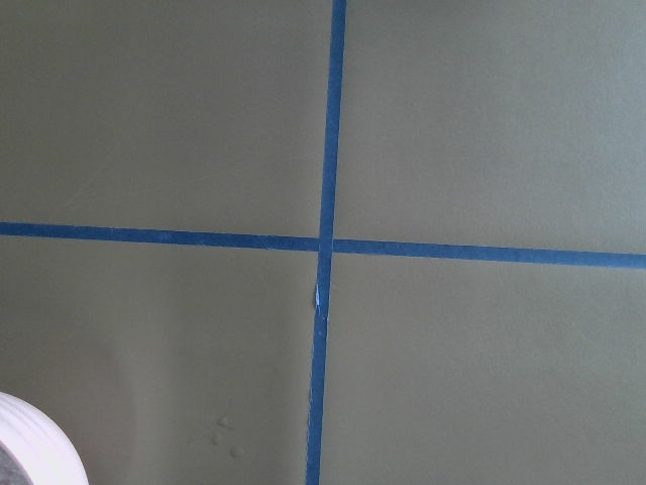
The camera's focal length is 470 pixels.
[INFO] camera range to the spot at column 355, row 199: 34 cm.
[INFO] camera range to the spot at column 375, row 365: 34 cm.
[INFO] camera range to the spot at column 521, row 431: 33 cm.
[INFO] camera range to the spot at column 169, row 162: 35 cm.
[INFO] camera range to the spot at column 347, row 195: 34 cm.
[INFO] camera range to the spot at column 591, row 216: 33 cm.
